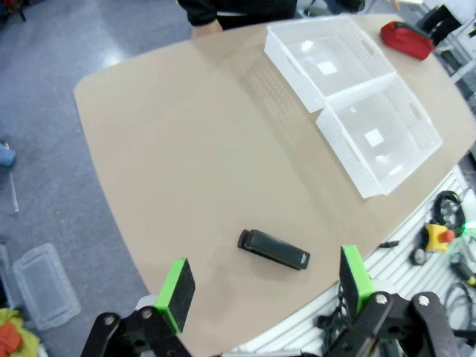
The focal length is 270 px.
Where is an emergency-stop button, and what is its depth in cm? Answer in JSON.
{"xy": [442, 236], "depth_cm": 61.3}
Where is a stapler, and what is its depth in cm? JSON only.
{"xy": [272, 249], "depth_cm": 41.1}
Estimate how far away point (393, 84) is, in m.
0.591
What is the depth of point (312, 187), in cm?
50.7
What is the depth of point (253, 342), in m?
0.527
